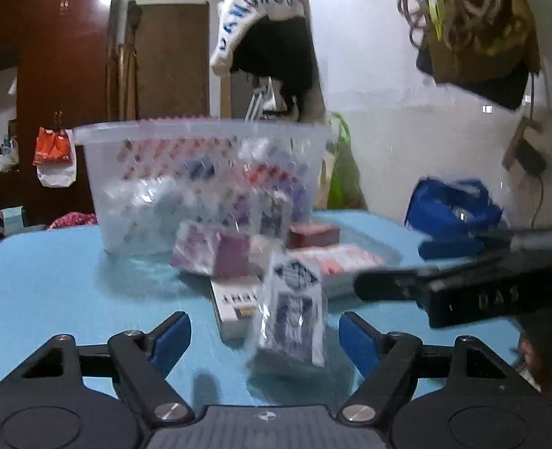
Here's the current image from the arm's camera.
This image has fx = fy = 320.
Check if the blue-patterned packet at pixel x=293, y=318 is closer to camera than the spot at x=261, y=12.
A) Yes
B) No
A
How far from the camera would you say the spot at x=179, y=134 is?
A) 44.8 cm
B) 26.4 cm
B
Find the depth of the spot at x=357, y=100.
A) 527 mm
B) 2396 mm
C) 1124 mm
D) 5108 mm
C
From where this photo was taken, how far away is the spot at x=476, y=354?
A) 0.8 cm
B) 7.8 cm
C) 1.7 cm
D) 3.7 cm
B
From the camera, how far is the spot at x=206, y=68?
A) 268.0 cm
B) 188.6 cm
A
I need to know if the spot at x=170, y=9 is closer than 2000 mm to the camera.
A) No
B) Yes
A
